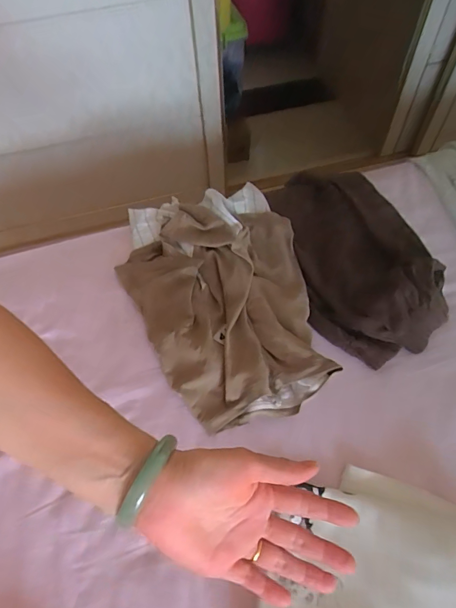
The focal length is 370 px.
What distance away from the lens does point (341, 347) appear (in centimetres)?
49.7

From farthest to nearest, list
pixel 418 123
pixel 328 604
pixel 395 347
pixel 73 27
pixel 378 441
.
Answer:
pixel 418 123
pixel 73 27
pixel 395 347
pixel 378 441
pixel 328 604

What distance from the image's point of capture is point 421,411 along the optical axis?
45.6 centimetres

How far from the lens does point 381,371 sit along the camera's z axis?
1.580 ft

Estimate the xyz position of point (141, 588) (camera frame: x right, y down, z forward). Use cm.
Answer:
(-8.6, 28.3, 37.3)

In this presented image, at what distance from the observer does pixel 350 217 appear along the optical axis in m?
0.577

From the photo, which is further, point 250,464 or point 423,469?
point 423,469

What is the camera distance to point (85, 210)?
3.460 feet

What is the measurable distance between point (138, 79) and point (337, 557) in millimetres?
918

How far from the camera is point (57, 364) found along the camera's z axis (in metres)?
0.278

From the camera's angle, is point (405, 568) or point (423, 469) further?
point (423, 469)

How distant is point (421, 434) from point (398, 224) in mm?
324

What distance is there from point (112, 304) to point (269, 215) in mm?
282

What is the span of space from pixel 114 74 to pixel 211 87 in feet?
0.713

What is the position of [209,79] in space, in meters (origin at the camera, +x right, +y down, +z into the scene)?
(-0.043, -0.517, 0.862)

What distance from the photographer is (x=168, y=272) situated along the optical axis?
22.31 inches

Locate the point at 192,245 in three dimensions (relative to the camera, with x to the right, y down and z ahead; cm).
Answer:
(-5.6, -9.3, 59.6)

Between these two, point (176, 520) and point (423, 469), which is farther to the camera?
point (423, 469)

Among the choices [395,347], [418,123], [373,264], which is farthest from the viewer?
[418,123]

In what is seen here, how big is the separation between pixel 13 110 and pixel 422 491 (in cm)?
99.7

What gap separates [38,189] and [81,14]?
16.92 inches

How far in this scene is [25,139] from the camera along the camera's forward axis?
86.8 cm

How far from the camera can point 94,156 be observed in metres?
0.963
